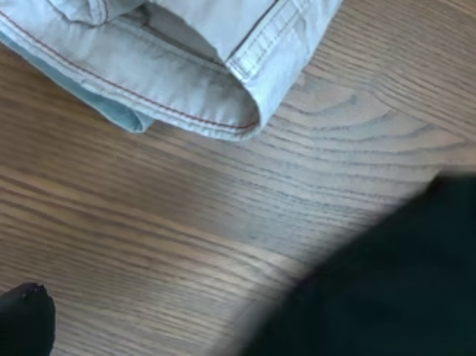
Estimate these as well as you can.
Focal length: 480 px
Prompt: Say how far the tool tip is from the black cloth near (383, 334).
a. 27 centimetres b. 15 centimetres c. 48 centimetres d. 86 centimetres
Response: a

